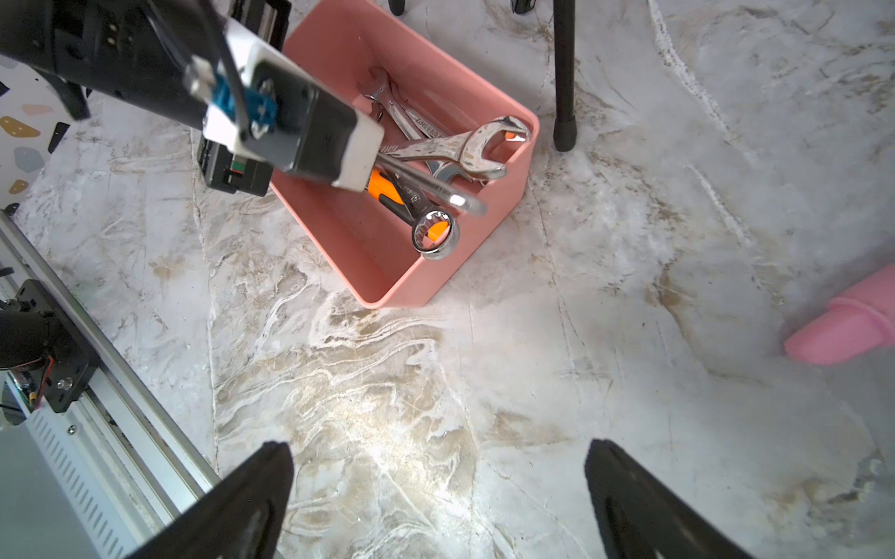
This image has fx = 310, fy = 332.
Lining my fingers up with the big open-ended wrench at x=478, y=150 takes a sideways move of 22 millimeters right.
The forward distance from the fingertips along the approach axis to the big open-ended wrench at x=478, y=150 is 148 millimeters.
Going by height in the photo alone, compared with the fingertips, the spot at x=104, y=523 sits lower.
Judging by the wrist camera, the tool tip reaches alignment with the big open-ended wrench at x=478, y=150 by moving up.
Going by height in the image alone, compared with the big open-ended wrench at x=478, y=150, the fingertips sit lower.
